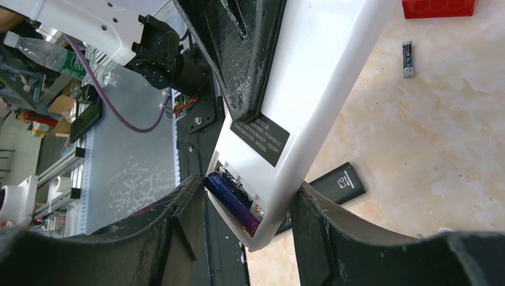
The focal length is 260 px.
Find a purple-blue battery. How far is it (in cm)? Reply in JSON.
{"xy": [216, 186], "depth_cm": 14.0}
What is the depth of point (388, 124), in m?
0.29
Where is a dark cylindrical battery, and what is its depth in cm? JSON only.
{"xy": [407, 44], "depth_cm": 28.8}
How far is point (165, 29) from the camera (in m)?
0.39
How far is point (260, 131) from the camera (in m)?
0.12
